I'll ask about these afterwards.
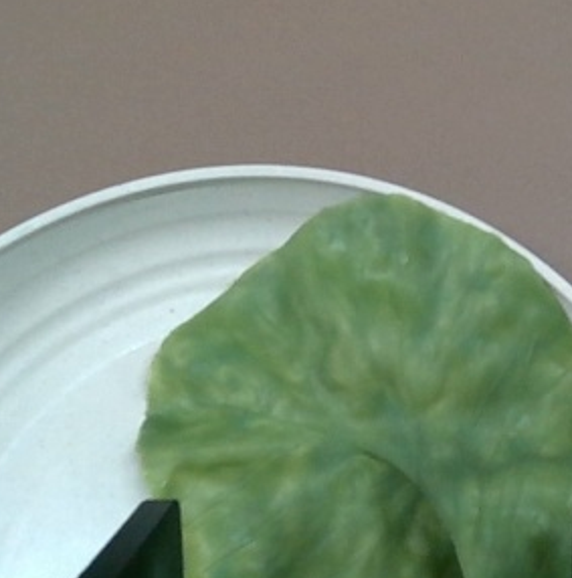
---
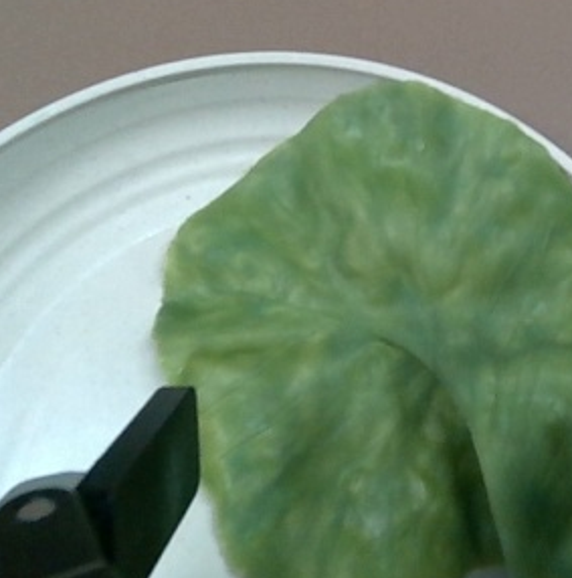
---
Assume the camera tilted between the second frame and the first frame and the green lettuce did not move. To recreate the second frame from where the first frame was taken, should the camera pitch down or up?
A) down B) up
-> A)
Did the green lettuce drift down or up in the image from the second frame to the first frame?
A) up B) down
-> B)
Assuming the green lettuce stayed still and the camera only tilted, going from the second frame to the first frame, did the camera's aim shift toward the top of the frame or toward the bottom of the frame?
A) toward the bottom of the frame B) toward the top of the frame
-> B)
